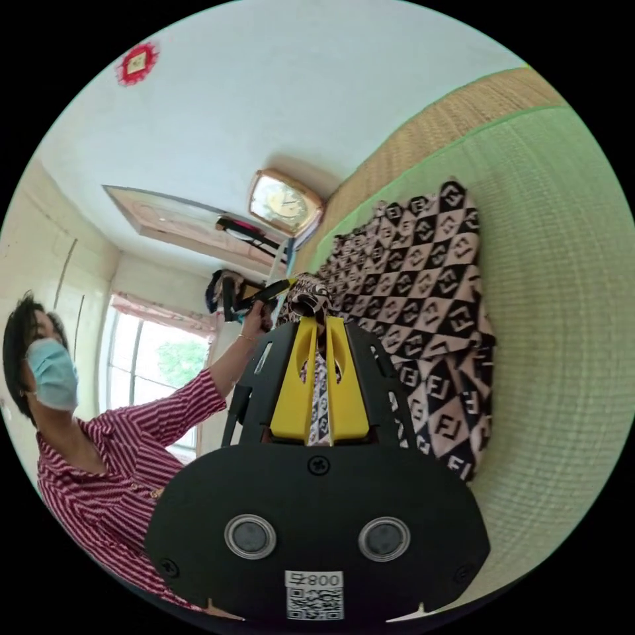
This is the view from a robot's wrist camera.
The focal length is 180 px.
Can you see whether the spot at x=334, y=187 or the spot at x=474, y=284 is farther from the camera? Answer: spot at x=334, y=187
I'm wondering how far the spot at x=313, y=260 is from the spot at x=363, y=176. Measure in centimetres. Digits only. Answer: 38.7
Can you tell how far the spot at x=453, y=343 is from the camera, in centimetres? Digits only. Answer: 16.9
